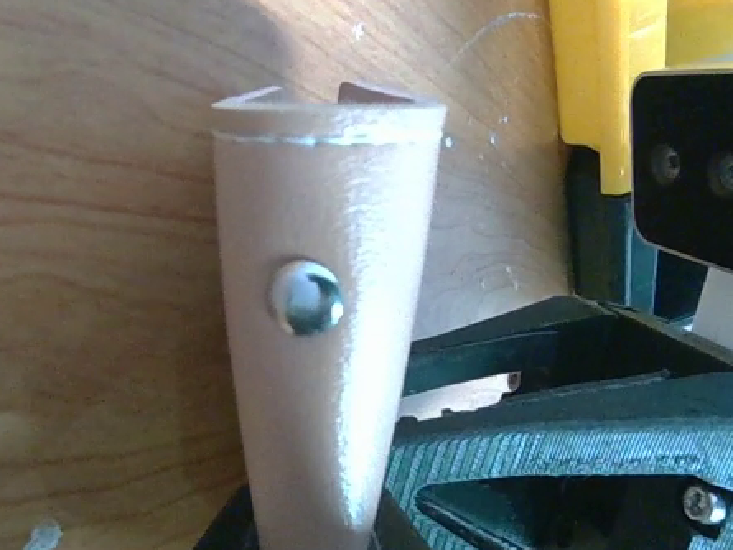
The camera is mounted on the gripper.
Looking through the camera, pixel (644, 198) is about 16.1 cm away.
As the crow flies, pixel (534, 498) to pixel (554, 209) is 20.2 cm.
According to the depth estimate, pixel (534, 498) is 15.9 cm from the camera.
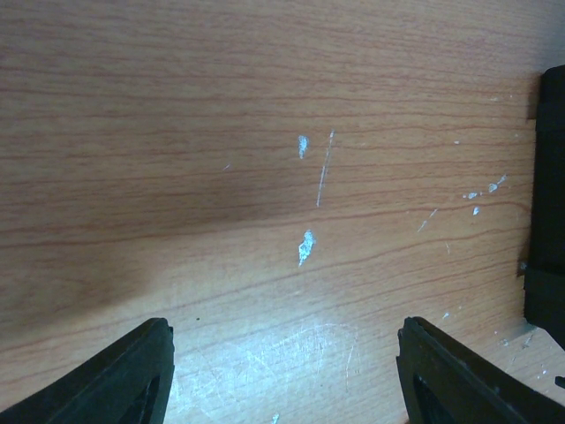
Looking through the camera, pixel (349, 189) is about 14.0 cm away.
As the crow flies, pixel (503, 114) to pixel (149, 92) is 17.1 cm.
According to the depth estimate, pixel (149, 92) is 10.3 cm from the camera.
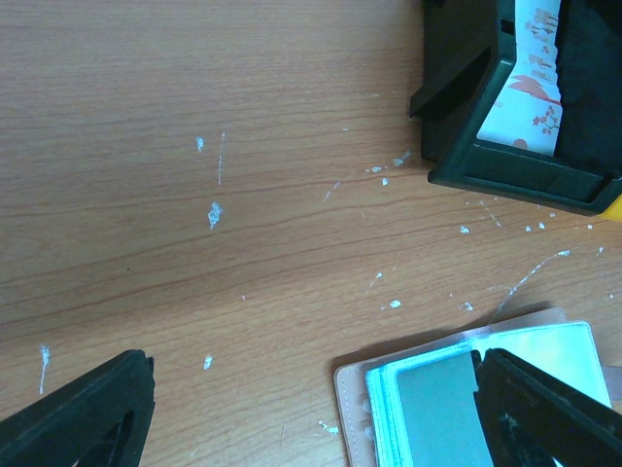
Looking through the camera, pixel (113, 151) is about 18.3 cm away.
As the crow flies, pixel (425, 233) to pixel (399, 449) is 11.6 cm.
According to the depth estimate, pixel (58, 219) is 17.0 cm from the camera.
